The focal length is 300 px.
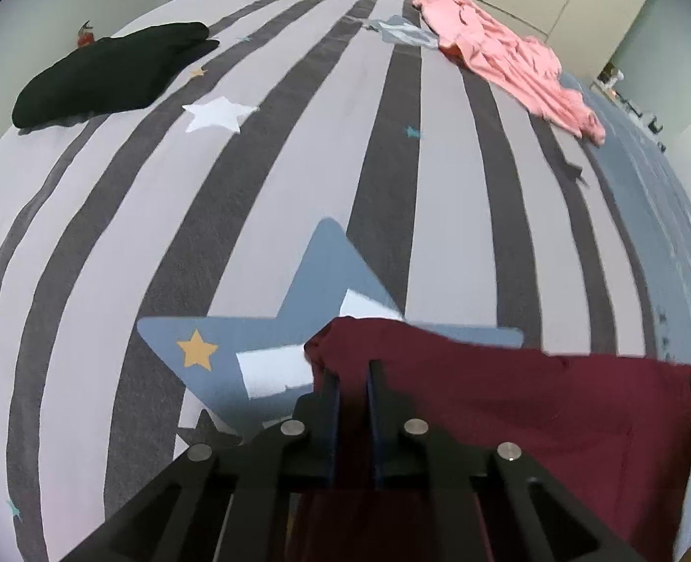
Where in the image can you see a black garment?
(106,73)

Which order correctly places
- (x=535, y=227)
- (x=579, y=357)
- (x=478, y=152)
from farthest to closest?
(x=478, y=152), (x=535, y=227), (x=579, y=357)

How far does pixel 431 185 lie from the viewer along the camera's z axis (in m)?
0.21

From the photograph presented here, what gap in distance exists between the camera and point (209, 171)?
183 mm

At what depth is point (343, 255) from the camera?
172 mm

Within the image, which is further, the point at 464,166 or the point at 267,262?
the point at 464,166

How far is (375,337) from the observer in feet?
0.47

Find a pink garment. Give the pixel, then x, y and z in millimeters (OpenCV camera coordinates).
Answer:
[509, 58], at (293, -407, 375)

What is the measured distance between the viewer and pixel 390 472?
0.06 meters

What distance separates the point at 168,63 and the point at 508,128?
15.05 inches

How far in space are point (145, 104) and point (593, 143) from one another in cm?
64.6

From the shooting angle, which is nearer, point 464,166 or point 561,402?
point 561,402

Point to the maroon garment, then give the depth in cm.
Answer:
[533,408], 13.3 cm

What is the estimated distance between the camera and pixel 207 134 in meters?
0.20

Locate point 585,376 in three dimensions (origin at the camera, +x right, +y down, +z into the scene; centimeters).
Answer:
(16.2, 6.4, 14.9)

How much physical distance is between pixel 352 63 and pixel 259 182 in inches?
8.81

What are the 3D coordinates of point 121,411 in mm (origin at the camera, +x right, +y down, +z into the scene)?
(-117, 66, 113)

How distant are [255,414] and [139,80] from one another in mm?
315

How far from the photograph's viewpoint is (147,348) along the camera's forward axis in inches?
5.12

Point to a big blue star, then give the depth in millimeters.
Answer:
[283,339], 145 millimeters

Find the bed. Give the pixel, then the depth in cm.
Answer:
[272, 201], 18.0 cm

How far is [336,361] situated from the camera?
0.14 meters
